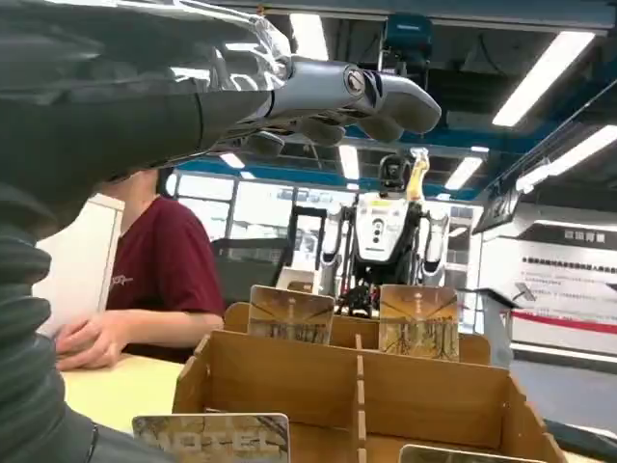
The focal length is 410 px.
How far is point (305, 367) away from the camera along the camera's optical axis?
25.4 centimetres

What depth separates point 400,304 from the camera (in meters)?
0.273

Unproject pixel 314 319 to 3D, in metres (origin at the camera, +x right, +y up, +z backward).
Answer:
(0.004, -0.054, -0.255)

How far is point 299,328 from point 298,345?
10mm

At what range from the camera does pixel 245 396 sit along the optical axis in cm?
25.9

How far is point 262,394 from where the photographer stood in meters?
0.257

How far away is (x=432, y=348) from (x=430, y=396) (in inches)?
1.17

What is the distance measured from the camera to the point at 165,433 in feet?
0.477

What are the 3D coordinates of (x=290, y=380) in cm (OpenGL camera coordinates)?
(-1.1, -9.2, -25.5)

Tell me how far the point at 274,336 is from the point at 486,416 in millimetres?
140

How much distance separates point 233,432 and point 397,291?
0.160m

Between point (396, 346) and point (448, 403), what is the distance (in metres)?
0.046

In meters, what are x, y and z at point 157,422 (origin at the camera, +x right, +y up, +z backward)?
(-0.052, -0.066, -0.145)

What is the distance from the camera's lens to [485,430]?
246mm

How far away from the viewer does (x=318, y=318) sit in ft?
0.833

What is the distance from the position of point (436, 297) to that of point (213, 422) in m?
0.176

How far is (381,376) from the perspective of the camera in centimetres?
25.1

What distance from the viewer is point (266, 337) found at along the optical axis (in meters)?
0.261
